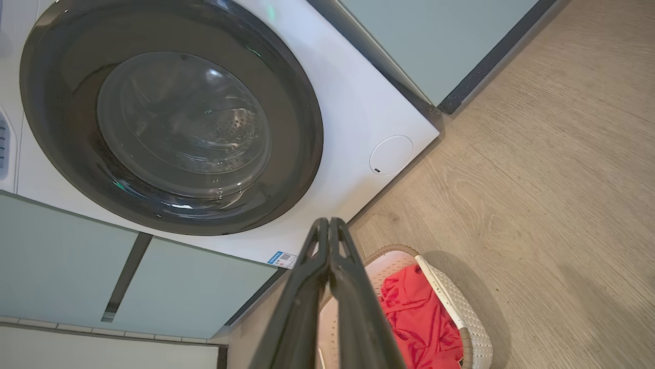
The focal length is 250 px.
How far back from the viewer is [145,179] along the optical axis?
0.523 metres

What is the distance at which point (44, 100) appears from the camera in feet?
1.235

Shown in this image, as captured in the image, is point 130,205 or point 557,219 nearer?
point 557,219

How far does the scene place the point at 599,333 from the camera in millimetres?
305

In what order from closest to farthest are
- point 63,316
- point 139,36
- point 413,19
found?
point 139,36, point 413,19, point 63,316

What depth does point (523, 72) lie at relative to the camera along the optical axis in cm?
54.3

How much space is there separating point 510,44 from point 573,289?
0.493 meters

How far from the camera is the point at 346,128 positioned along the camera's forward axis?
0.546 m

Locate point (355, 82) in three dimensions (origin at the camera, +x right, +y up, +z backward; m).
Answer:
(0.058, 0.196, -0.489)

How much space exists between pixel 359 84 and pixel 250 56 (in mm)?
210

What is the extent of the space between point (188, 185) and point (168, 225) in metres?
0.105

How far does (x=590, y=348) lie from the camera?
1.008 feet

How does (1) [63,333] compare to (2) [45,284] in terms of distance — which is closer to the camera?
(2) [45,284]

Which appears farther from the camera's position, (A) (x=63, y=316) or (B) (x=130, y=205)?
(A) (x=63, y=316)

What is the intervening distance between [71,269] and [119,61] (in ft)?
1.967

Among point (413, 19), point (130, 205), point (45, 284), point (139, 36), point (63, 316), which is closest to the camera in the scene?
point (139, 36)

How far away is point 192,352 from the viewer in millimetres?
1031

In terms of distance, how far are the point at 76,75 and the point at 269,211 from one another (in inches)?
16.38

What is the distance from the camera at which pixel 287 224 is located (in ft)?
2.272

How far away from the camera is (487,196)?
0.498 meters

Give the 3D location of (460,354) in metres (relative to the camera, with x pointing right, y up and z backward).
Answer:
(0.206, -0.261, -0.374)

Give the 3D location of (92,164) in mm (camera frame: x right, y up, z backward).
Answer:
(-439, 35, -462)

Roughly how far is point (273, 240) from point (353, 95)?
44.8 centimetres
